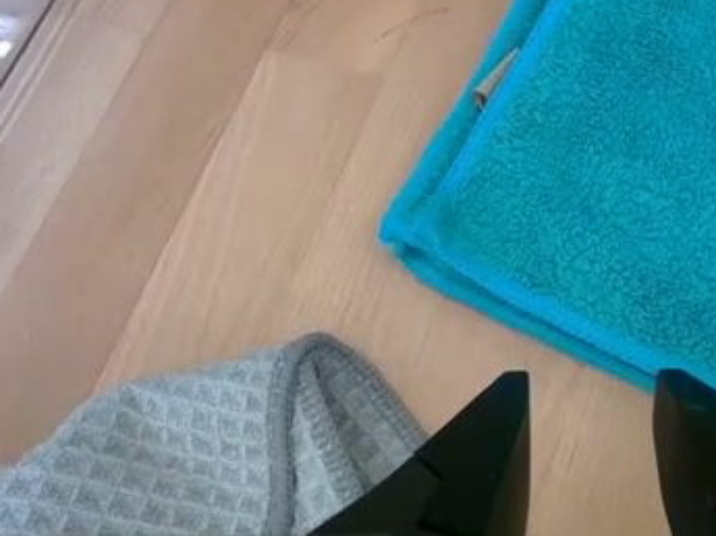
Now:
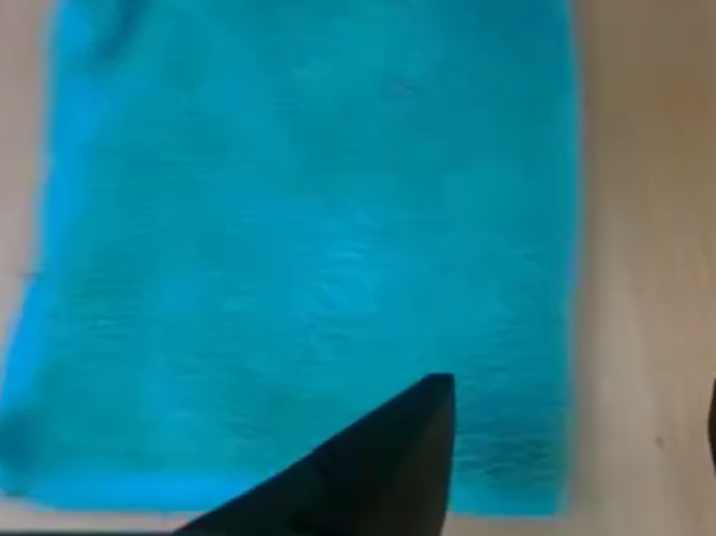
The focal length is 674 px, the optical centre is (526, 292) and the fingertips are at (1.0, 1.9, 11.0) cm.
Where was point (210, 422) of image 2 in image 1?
[602, 279]
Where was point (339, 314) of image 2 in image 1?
out of view
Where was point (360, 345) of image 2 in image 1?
out of view
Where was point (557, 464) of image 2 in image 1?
out of view
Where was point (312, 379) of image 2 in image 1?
[695, 287]
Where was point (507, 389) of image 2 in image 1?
out of view
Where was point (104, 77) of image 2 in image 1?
out of view
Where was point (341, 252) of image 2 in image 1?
out of view
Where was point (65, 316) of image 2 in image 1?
[504, 142]
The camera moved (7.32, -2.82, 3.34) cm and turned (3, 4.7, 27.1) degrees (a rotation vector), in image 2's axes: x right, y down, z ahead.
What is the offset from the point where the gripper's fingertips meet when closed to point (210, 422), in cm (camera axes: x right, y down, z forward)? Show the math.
Match in image 1: (602, 279)
Lens distortion: small
Without the rotation = (602, 279) rotated by (-3, -4.7, -27.1) degrees = (542, 293)
Shift in x = 542 - 210 = 332 px
Pixels from centre = 542 - 526 = 16 px
Depth = (focal length · move right - pixels from centre · move ahead) / shift = (674 · 7.32 - 16 · 3.34) / 332 = (4933.68 - 53.44) / 332 = 4880.24 / 332 = 14.7 cm
Right of the camera = (x - centre x) · depth / focal length = (210 - 526) · 14.7 / 674 = -6.9 cm
Down from the camera = (y - centre y) · depth / focal length = (422 - 292) · 14.7 / 674 = 2.8 cm
Offset = (right, down, depth) - fingertips = (-6.9, 2.8, 14.7) - (1.0, 1.9, 11.0) = (-7.9, 0.9, 3.7) cm
Would closing now pinch that exact spot? no
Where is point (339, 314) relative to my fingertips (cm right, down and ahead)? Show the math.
Match in image 1: out of view, so can't triangulate
Estimated depth ≈ 14.9 cm
Right of the camera = (x - centre x) · depth / focal length = (339 - 526) · 14.9 / 674 = -4.1 cm
Down from the camera = (y - centre y) · depth / focal length = (314 - 292) · 14.9 / 674 = 0.5 cm
Offset = (right, down, depth) - fingertips = (-4.1, 0.5, 14.9) - (1.0, 1.9, 11.0) = (-5.1, -1.4, 3.9) cm
Would closing now pinch that exact spot? no
